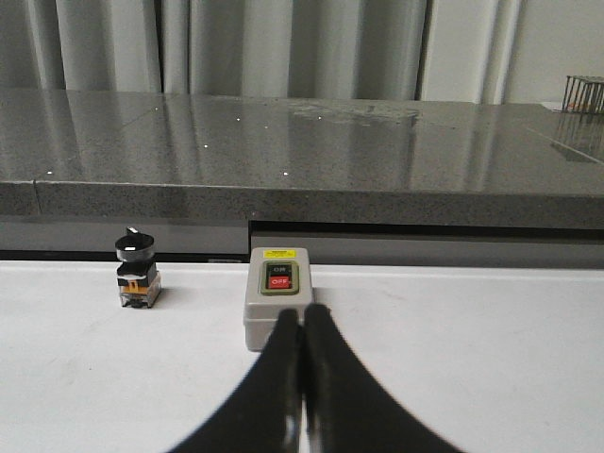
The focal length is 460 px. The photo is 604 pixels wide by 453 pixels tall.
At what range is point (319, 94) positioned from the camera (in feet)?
3.789

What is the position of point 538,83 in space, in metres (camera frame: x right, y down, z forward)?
(0.546, -0.301, 1.069)

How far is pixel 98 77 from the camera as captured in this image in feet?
3.575

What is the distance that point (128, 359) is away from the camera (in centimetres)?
38.7

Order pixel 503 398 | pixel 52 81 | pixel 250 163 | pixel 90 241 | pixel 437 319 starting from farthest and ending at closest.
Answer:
pixel 52 81
pixel 250 163
pixel 90 241
pixel 437 319
pixel 503 398

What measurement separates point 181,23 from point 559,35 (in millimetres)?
827

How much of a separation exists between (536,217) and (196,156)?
0.411 m

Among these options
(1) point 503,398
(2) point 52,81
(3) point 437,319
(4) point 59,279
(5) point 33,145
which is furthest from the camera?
(2) point 52,81

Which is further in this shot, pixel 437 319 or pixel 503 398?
pixel 437 319

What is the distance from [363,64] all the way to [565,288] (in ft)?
2.435

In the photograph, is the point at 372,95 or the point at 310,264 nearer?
the point at 310,264

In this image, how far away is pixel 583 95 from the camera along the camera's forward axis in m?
0.961

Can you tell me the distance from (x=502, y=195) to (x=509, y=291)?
0.103m

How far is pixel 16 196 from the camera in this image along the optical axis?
0.497 meters

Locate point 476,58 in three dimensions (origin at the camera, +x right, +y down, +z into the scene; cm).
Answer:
(39.9, -35.3, 105.6)

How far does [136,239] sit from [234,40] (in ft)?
2.549

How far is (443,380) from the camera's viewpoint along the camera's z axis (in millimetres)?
375

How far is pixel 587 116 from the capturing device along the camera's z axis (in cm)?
93.9

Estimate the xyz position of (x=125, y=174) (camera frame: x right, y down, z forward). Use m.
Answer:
(-0.195, -0.047, 0.526)

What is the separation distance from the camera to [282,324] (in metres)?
0.101

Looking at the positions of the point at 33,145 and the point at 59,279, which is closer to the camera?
the point at 59,279

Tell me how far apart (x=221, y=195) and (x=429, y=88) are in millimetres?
756

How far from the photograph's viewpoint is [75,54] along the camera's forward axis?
3.426 feet
